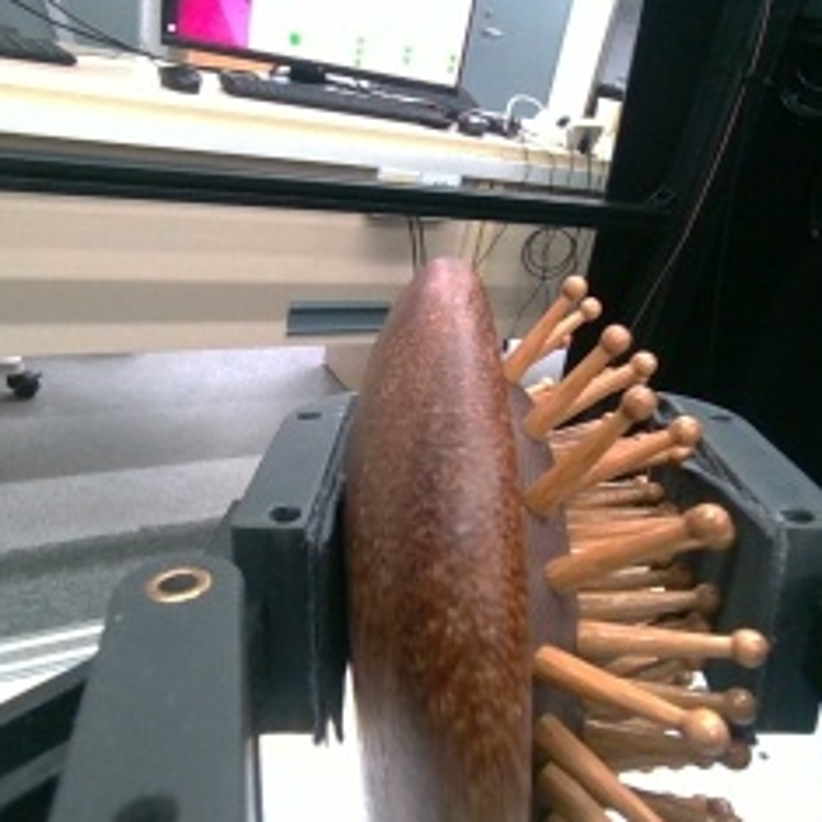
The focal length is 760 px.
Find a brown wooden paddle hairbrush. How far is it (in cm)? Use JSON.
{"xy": [463, 645], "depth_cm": 6.9}
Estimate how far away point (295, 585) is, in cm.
8.1
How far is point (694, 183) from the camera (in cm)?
124.7
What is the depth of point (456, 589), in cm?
7.1
